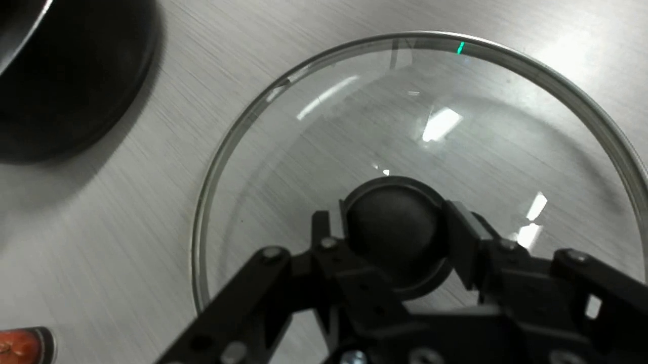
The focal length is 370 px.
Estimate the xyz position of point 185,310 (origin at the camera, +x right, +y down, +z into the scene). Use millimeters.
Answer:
(-103, 93, 273)

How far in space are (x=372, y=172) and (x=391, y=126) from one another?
33mm

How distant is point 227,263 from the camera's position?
254 millimetres

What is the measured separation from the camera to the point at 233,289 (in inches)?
4.01

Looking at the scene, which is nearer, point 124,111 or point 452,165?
point 452,165

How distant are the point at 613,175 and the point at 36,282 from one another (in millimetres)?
448

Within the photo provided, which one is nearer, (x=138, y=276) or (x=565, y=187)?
(x=565, y=187)

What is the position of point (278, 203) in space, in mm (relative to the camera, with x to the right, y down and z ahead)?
(-32, 14, 253)

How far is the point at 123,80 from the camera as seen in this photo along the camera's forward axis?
0.327 metres

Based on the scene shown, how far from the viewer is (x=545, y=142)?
214 millimetres

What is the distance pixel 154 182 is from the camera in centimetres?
31.6

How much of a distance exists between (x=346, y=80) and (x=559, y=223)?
15.5 cm

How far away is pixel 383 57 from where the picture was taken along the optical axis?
0.826 ft

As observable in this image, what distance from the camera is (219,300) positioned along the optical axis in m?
0.098

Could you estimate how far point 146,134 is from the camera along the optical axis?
33.4 cm

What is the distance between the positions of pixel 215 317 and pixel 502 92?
21.0 cm

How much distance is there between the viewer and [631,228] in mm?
192

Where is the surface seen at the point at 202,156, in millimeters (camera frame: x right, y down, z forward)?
(-101, -22, 305)

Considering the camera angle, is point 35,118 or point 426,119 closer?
point 426,119

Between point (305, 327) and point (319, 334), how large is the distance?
10mm

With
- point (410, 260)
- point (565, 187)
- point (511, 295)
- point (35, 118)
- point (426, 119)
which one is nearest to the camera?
point (511, 295)

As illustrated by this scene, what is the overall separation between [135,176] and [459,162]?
10.52 inches

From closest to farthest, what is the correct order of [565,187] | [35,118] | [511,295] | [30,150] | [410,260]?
[511,295] < [410,260] < [565,187] < [35,118] < [30,150]
